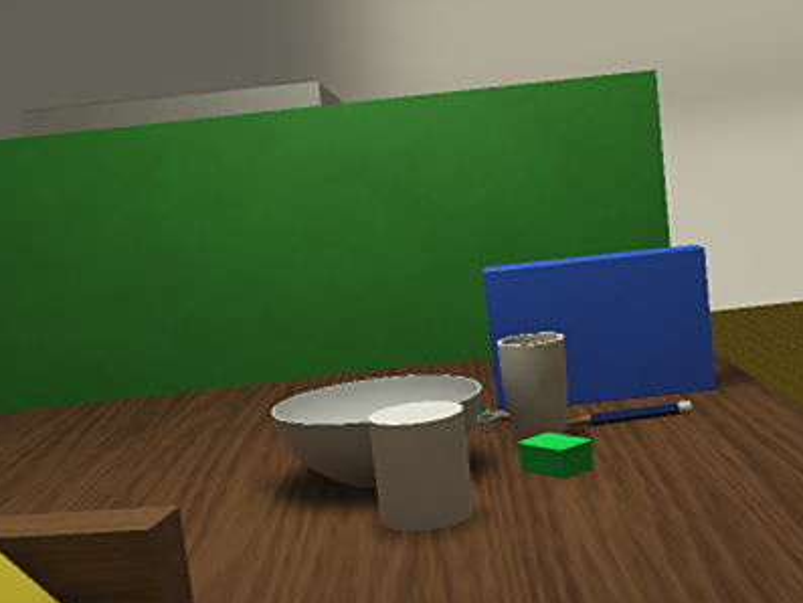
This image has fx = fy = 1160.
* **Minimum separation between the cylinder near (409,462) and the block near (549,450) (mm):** 65 millimeters
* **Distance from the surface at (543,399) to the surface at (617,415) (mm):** 76 millimeters
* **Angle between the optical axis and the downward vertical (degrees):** 83 degrees
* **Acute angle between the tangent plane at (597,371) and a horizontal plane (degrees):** 90 degrees
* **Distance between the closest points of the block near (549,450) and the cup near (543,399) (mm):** 38 millimeters
